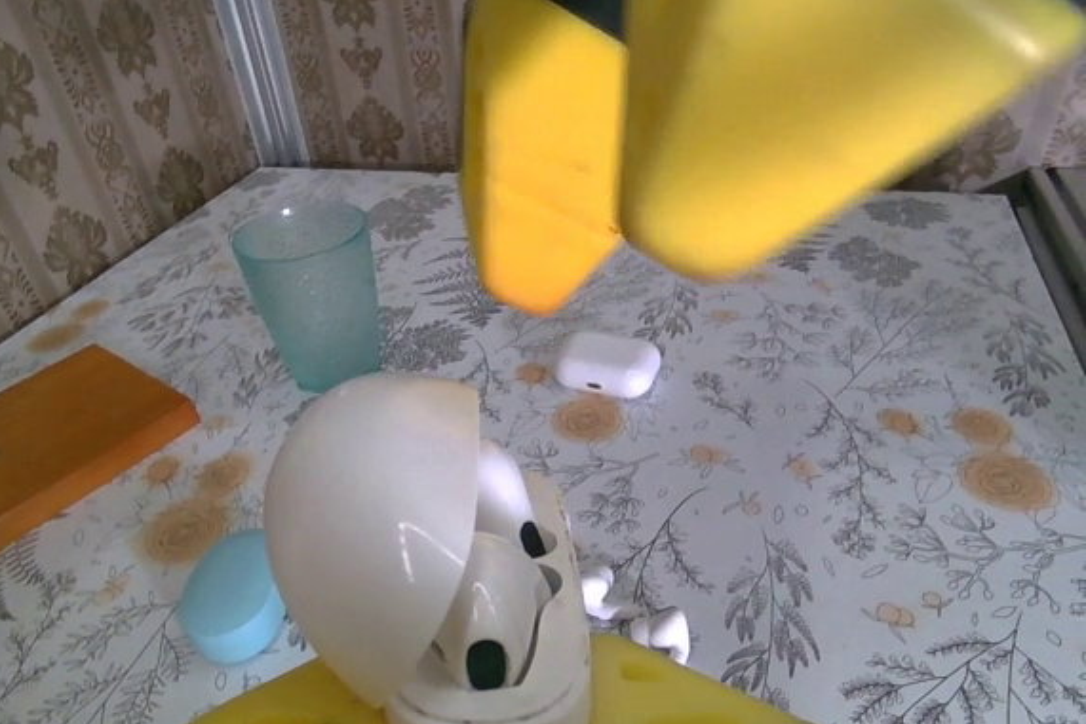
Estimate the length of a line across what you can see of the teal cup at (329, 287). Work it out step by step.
Real size ≈ 6.8 cm
Edges: (261, 314), (373, 271)
Apparent size = sqrt((373 - 261)^2 + (314 - 271)^2) = 120 px
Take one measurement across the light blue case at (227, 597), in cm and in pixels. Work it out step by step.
Real size ≈ 5.3 cm
Edges: (213, 546), (245, 662)
Apparent size = sqrt((245 - 213)^2 + (662 - 546)^2) = 120 px
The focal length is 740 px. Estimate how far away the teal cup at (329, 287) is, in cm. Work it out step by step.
Depth = focal length * real size / apparent size = 740 * 6.8 / 120 = 41.9 cm
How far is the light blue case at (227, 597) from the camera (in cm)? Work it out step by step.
Depth = focal length * real size / apparent size = 740 * 5.3 / 120 = 32.7 cm
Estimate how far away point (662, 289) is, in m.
0.52
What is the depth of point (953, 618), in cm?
29.3
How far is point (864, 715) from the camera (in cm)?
26.6
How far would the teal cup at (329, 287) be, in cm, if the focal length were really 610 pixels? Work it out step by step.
Depth = focal length * real size / apparent size = 610 * 6.8 / 120 = 34.6 cm
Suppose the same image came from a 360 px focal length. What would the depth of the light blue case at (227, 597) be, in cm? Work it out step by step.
Depth = focal length * real size / apparent size = 360 * 5.3 / 120 = 15.9 cm
